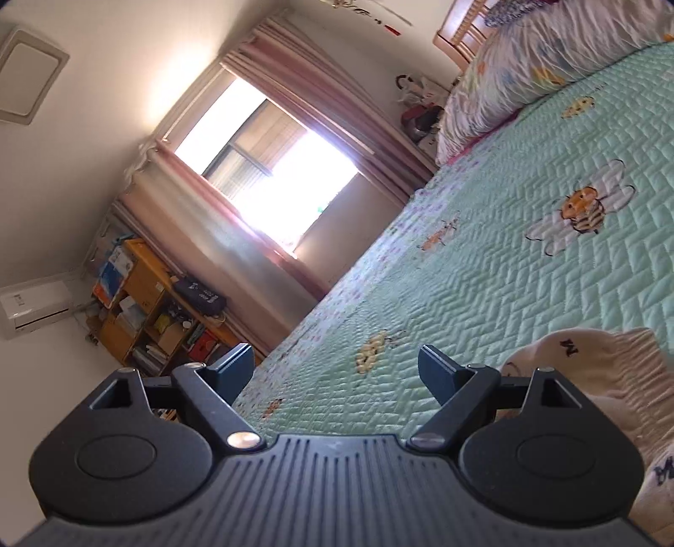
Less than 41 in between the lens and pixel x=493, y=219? Yes.
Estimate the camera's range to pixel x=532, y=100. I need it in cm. The range from the camera to pixel x=532, y=100 is 64.6 cm.
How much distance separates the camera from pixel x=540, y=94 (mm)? Relative to the camera, pixel x=540, y=94 sits at a depth of 596 mm.
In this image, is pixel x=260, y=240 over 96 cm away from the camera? Yes.
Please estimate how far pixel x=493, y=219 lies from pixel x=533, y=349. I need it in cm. The straight-line distance between pixel x=493, y=219 and pixel x=533, y=349 is 32.1 cm.
